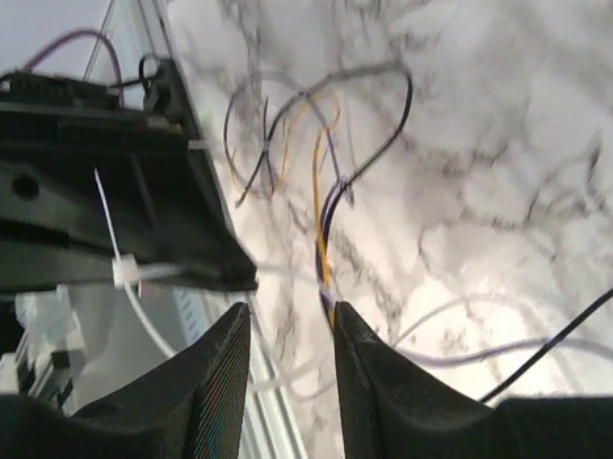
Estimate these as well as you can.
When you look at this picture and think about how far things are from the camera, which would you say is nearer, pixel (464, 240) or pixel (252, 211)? pixel (464, 240)
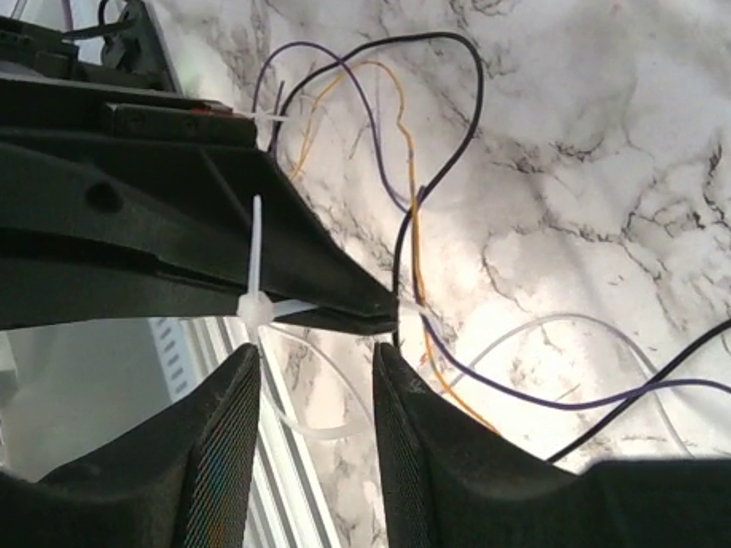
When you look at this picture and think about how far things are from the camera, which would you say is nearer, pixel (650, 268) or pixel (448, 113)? pixel (650, 268)
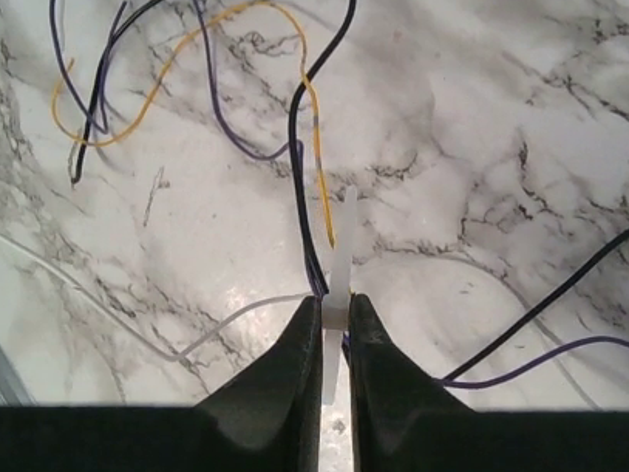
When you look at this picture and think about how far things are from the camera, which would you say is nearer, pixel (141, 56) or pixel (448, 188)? pixel (448, 188)
